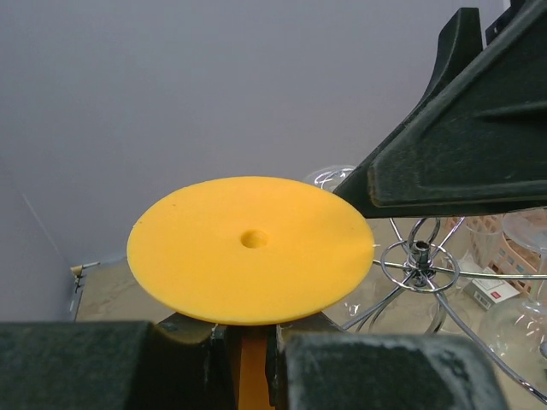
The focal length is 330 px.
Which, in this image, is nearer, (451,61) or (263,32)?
(451,61)

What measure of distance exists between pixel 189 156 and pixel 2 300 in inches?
15.83

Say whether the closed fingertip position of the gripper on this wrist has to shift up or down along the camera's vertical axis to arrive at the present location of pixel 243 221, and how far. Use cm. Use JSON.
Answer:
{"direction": "up", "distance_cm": 2.1}

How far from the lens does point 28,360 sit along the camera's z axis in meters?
0.031

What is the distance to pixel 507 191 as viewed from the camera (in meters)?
0.082

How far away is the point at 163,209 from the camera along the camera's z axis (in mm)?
108

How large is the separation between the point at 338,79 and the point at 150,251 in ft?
2.302

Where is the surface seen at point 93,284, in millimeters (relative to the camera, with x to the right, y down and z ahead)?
(-400, 167, 714)

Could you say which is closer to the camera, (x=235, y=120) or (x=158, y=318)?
(x=158, y=318)

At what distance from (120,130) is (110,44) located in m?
0.152

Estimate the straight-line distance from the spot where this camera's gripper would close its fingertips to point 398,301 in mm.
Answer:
537

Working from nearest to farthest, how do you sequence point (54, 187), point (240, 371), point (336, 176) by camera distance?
1. point (240, 371)
2. point (336, 176)
3. point (54, 187)

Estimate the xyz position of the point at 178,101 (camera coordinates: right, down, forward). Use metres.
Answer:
(-0.194, -0.208, 0.644)

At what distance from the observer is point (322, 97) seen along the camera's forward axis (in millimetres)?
721

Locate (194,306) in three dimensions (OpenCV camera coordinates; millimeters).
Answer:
(-19, 22, 75)

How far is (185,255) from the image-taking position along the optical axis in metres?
0.090

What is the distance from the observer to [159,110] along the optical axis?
25.31 inches

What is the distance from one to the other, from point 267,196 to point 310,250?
0.105 feet

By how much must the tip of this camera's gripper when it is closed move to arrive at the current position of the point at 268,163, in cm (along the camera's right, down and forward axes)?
(-1.3, -12.8, 62.3)

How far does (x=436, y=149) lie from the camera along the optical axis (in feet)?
0.283

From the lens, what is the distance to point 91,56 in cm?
56.4

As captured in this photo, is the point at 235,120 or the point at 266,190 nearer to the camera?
the point at 266,190

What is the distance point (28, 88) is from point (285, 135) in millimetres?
482

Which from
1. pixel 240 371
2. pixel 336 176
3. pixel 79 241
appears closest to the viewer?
pixel 240 371

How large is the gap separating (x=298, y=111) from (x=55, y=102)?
0.463 m

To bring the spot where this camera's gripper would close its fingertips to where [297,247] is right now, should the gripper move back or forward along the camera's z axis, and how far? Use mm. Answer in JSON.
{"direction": "back", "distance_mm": 53}

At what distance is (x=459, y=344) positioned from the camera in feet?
0.111
